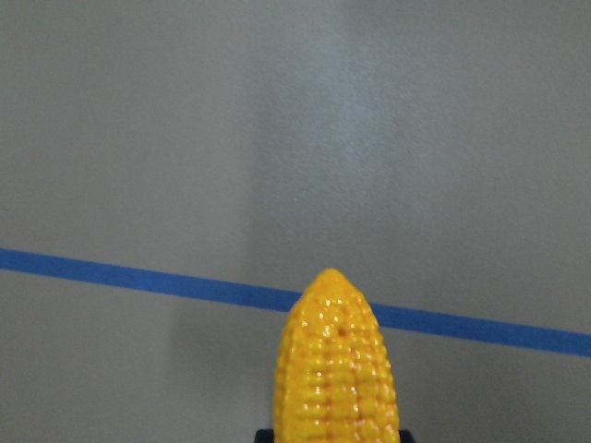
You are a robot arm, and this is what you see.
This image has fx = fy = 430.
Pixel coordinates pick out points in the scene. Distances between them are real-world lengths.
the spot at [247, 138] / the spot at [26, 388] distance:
16 centimetres.
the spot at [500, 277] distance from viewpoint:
20 centimetres.
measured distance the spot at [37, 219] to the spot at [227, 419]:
14 centimetres.
